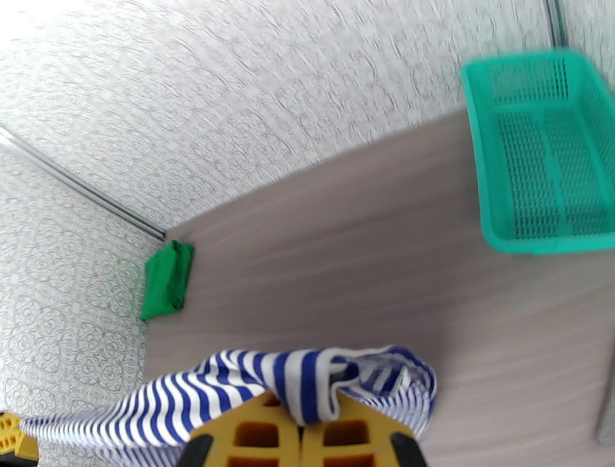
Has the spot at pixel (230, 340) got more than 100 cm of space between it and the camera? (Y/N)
N

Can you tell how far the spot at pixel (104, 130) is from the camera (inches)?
It's 24.1 in away.

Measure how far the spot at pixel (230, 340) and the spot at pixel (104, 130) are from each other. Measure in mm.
My estimate is 561 mm.

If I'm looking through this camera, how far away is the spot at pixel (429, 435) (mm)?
344 mm, roughly.

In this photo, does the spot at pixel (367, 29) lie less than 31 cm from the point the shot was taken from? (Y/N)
N

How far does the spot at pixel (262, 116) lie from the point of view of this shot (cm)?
I'd estimate 61.0 cm.

